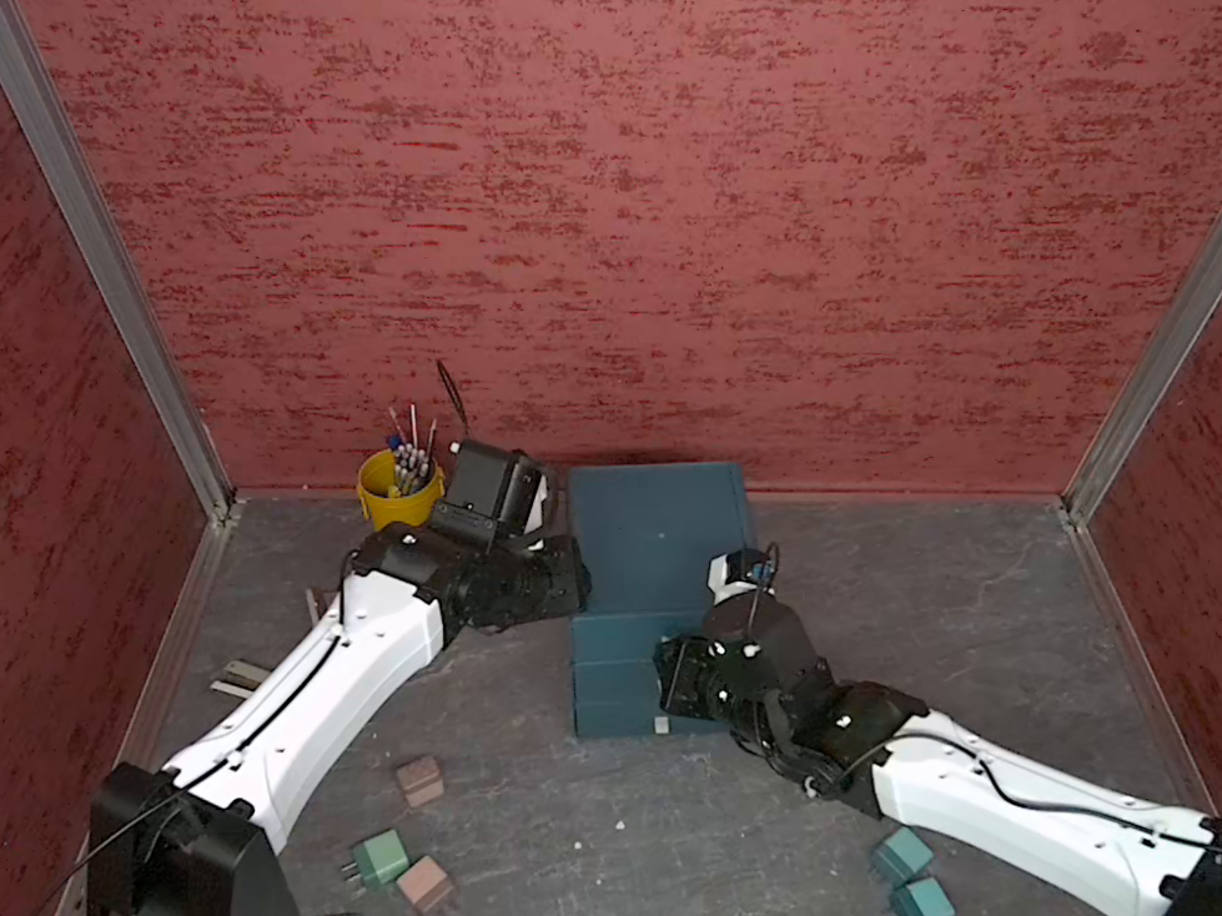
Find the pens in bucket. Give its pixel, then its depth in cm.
(412, 457), 103.4 cm
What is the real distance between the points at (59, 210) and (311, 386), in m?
0.312
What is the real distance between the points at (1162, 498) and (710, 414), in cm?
56.2
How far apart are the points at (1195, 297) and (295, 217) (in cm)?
98.9
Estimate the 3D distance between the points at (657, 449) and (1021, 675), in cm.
53.0
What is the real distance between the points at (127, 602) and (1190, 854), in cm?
105.4
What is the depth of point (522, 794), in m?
0.959
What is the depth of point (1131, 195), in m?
0.944
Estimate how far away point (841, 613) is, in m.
1.119
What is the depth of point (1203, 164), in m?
0.916
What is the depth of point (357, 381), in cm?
112.6
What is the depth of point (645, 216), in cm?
95.0
